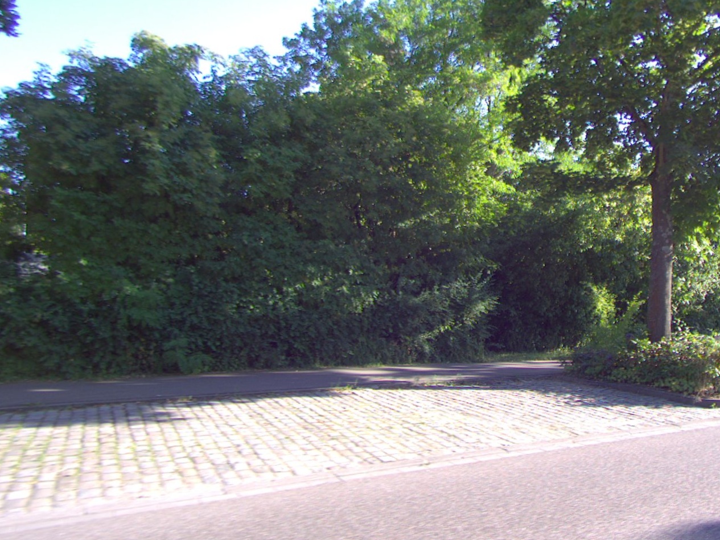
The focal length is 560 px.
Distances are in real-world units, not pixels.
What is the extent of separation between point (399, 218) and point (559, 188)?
12.7 feet

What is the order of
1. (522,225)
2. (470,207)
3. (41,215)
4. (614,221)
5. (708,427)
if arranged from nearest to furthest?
1. (708,427)
2. (41,215)
3. (470,207)
4. (522,225)
5. (614,221)

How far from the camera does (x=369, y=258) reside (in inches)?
540

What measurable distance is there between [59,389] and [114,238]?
10.0 feet

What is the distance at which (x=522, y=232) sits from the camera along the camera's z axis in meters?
17.8

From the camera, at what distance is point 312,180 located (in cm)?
1278

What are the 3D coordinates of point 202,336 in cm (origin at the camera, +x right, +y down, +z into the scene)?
(-314, 131, 1174)

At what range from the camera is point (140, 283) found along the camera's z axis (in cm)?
1144

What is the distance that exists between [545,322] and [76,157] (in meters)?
14.5

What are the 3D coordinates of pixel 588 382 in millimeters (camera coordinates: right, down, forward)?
(4595, 2170, 10742)

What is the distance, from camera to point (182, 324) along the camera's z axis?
1146 centimetres

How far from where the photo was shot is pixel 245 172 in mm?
11927

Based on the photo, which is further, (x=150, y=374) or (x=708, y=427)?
(x=150, y=374)

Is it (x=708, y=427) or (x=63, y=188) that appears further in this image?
(x=63, y=188)

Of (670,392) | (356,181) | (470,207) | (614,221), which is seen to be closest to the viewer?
(670,392)

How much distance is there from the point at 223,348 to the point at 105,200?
3.44 m

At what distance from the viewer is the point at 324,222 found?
12.7 meters

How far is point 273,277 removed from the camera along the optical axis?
492 inches

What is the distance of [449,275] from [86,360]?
27.8 ft

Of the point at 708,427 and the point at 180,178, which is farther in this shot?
the point at 180,178

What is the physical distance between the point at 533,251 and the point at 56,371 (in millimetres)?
13058

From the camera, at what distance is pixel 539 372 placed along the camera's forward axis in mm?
11936

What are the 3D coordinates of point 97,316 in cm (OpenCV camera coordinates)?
(-479, 85, 1093)
